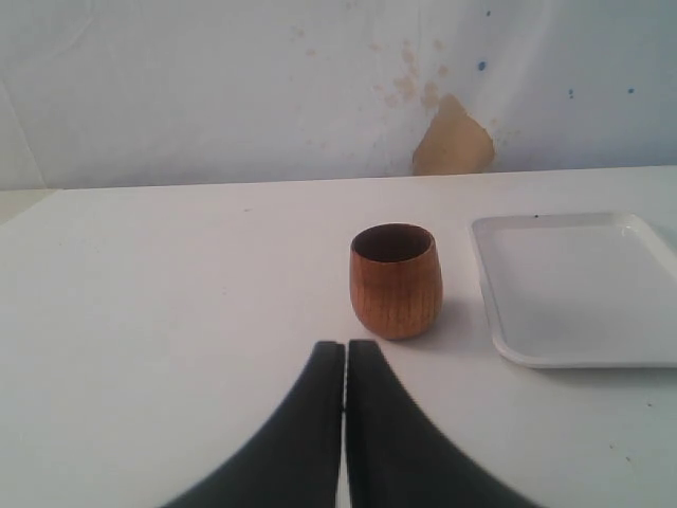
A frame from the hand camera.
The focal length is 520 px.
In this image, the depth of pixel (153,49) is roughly 75 cm.
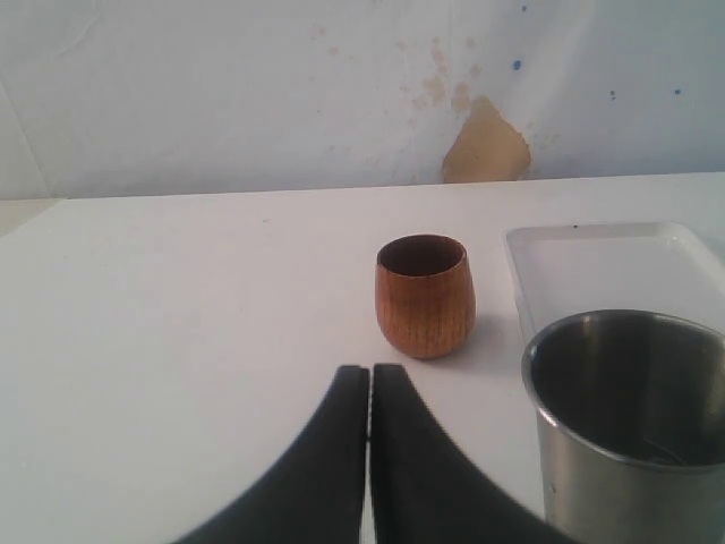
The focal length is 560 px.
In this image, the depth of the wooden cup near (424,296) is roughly 38 cm.
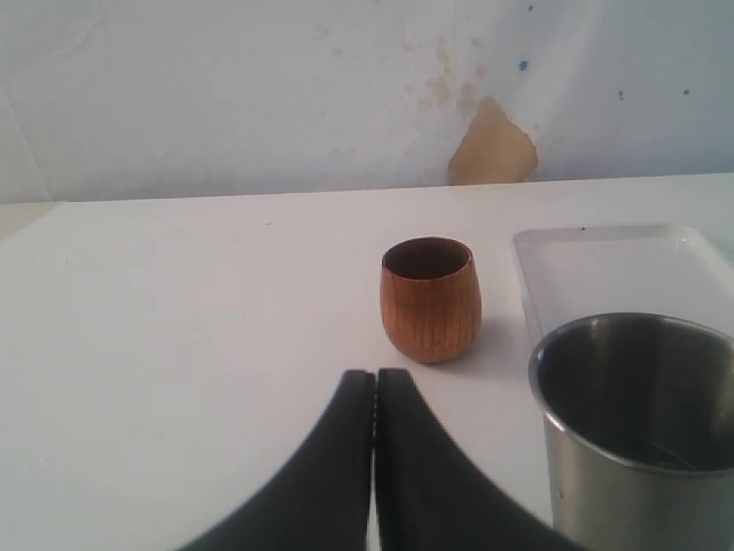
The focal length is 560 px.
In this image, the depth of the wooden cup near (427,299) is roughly 38 cm.
